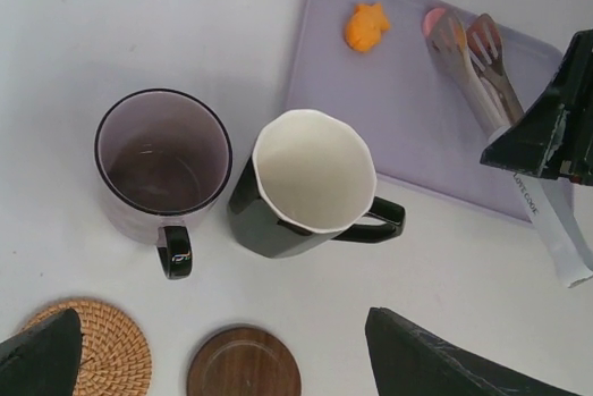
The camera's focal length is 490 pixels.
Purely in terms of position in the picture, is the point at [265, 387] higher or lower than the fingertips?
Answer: Lower
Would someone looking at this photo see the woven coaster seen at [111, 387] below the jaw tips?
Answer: Yes
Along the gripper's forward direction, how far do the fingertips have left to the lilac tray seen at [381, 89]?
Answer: ~345 millimeters
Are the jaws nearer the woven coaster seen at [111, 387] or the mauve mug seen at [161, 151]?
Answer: The woven coaster
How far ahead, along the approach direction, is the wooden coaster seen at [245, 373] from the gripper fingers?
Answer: ~90 millimeters
